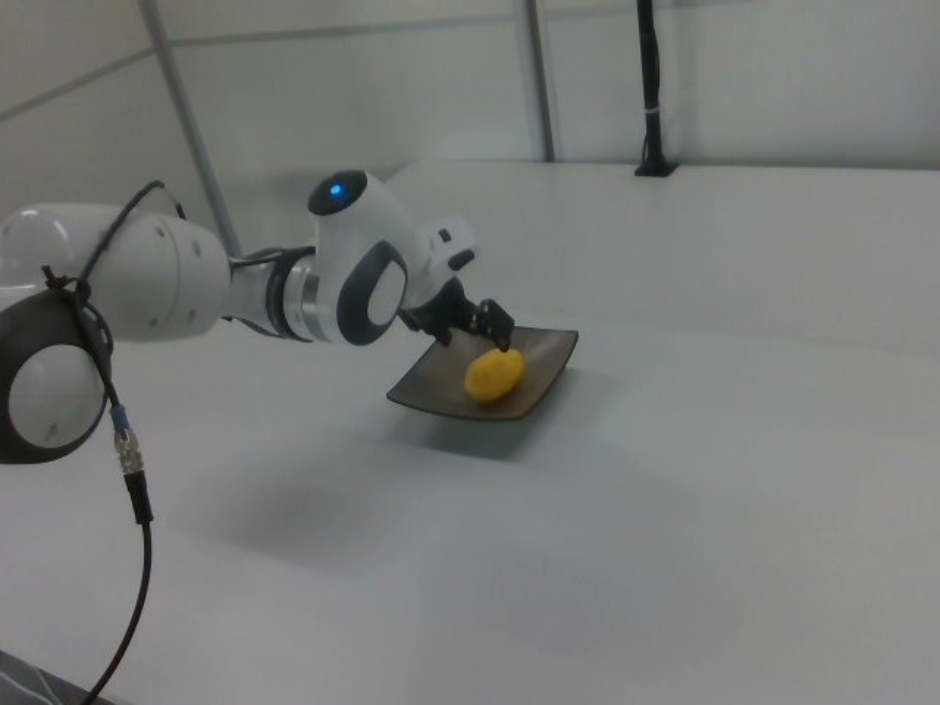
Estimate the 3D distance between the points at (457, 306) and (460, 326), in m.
0.040
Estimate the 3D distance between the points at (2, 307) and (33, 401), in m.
0.077
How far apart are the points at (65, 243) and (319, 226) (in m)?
0.311
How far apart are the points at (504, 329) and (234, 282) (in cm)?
35.0
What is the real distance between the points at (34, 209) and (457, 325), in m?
0.553
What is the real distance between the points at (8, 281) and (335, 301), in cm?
32.8
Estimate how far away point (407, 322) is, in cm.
116.4
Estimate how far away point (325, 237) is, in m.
0.908
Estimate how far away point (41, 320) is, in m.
0.573
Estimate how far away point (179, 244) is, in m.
0.707
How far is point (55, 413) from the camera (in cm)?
56.5
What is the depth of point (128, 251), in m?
0.668
